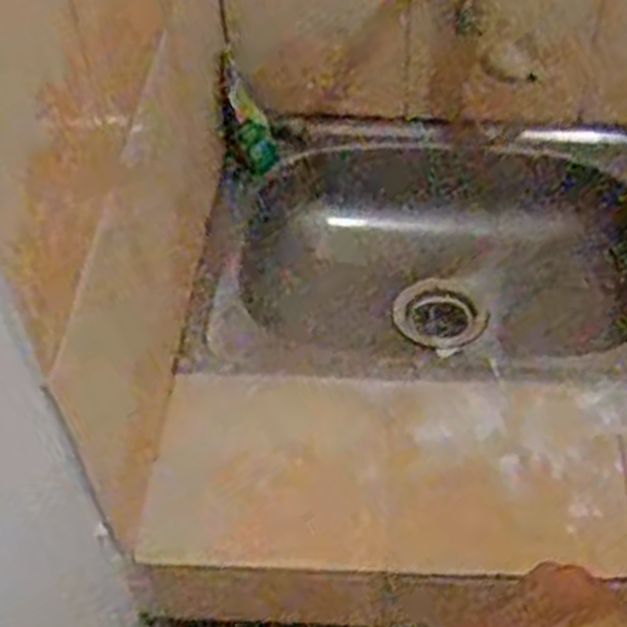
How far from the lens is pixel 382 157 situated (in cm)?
112.4

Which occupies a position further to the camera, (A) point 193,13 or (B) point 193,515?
(A) point 193,13

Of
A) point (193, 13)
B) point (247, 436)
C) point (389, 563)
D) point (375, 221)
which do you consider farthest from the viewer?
point (375, 221)

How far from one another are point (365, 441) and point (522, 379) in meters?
0.151

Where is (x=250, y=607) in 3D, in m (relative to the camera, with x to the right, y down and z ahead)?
(-0.051, 0.236, 0.743)

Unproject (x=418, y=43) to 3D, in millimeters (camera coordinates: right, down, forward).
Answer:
(114, -290, 1061)

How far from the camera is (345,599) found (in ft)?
2.409

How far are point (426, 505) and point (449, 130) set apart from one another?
493 mm

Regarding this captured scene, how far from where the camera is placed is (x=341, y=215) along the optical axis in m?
1.145

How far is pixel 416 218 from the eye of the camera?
1.119 m

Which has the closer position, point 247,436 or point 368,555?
point 368,555

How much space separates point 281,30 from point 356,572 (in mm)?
646

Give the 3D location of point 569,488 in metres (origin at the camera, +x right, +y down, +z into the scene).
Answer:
(0.211, 0.143, 0.762)

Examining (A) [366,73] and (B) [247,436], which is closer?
(B) [247,436]

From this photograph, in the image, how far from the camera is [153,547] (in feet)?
2.422

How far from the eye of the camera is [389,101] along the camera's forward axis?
1.110 metres

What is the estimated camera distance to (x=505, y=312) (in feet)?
3.498

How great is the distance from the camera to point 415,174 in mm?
1113

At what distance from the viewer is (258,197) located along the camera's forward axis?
1.074 m

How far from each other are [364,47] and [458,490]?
54.7cm

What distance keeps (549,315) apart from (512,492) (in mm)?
330

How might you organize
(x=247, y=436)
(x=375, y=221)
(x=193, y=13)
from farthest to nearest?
(x=375, y=221), (x=193, y=13), (x=247, y=436)

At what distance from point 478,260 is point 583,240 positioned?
0.409 feet
